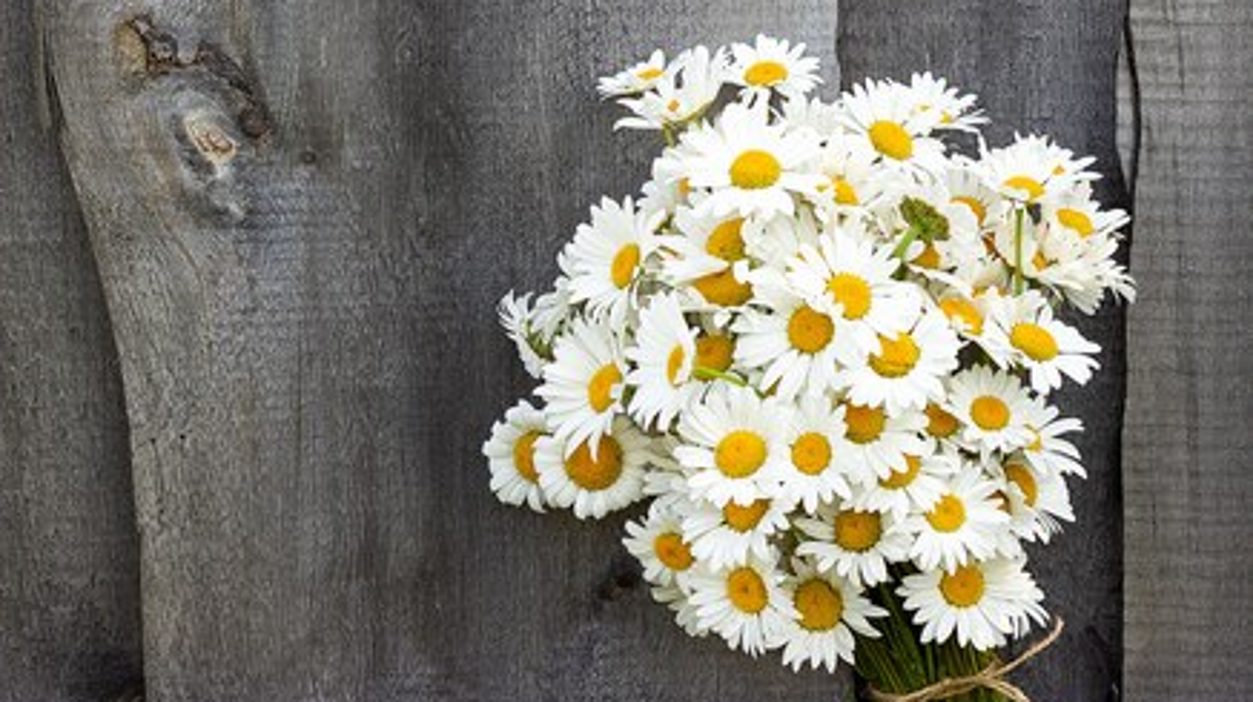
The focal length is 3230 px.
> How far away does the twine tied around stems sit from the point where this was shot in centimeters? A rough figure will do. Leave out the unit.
114
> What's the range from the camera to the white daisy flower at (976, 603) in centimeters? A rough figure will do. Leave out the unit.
113
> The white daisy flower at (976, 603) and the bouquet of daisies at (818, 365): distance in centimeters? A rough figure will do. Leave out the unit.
11
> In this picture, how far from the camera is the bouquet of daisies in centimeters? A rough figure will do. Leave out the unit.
110
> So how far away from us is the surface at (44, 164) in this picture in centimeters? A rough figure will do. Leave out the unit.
120
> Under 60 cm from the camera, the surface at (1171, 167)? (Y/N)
N
